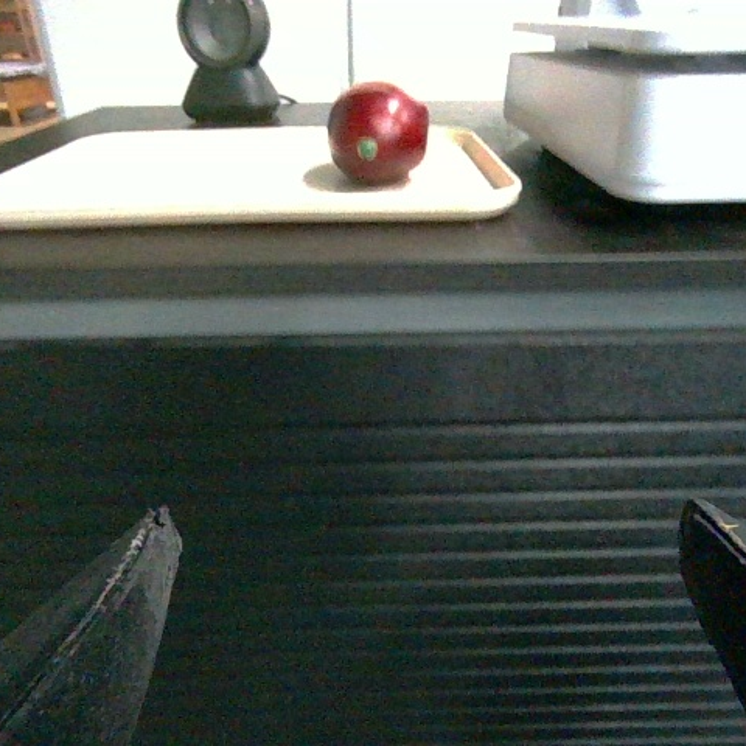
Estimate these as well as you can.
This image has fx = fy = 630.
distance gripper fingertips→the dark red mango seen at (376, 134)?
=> 30 centimetres.
